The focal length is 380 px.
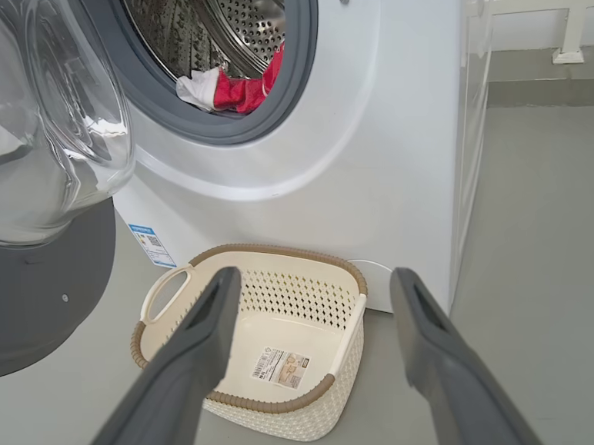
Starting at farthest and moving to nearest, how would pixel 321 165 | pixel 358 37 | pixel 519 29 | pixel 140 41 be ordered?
pixel 519 29
pixel 140 41
pixel 321 165
pixel 358 37

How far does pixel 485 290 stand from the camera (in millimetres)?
556

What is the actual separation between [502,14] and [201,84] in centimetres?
79.3

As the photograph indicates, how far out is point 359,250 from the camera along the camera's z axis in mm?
486

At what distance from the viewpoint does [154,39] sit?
0.519 m

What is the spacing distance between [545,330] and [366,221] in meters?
0.284

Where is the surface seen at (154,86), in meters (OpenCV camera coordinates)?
(-0.193, -0.183, 0.509)

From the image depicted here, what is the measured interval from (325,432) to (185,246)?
0.380m

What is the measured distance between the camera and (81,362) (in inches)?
24.71

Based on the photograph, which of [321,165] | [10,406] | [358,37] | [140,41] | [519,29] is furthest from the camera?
[519,29]

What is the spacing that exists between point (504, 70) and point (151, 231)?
0.899m

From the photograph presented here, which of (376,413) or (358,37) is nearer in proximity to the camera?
(358,37)

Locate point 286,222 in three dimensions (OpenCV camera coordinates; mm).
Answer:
(-15, 0, 508)

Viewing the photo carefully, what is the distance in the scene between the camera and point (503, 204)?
68.4cm

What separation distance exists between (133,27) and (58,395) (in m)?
0.555

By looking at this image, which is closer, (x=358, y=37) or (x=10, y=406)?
(x=358, y=37)

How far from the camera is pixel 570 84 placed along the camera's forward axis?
2.762 feet

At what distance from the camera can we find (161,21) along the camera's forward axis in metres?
0.521

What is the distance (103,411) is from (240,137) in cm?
43.7

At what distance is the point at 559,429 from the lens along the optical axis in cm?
40.2

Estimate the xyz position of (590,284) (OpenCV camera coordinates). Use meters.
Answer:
(0.411, 0.088, 0.524)

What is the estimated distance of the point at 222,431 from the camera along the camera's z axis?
48.9 cm
